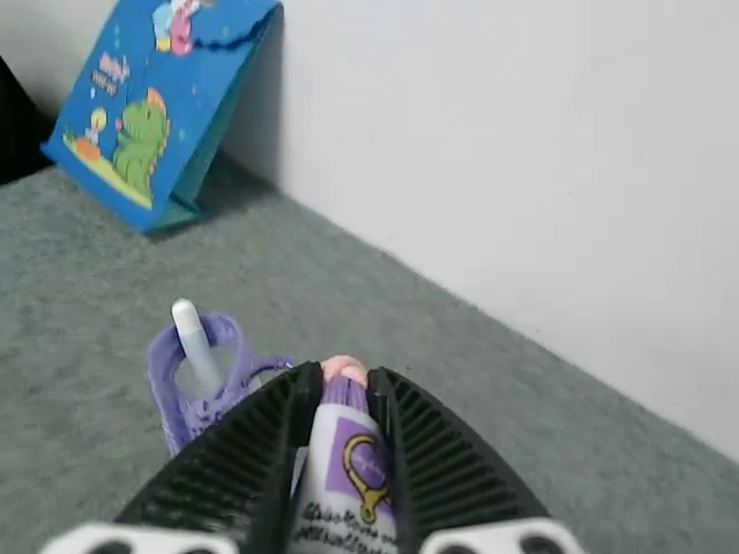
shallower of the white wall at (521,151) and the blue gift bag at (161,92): white wall
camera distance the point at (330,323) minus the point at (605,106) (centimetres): 12.3
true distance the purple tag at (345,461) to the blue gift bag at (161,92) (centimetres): 52.6
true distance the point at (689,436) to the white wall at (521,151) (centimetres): 28.9
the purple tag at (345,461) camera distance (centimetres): 10.2
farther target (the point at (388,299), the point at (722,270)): point at (388,299)
